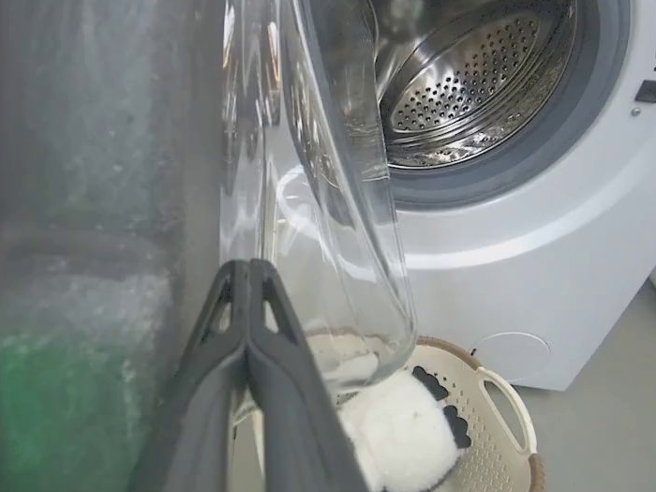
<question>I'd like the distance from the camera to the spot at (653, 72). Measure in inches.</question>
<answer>19.3 inches</answer>
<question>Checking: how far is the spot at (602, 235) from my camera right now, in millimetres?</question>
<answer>583 millimetres</answer>
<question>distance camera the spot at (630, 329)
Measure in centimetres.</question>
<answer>94.0 centimetres</answer>
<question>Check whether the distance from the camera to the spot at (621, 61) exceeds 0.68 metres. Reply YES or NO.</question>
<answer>NO</answer>
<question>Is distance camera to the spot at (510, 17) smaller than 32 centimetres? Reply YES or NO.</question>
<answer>NO</answer>
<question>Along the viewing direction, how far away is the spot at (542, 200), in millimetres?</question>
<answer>580 millimetres</answer>
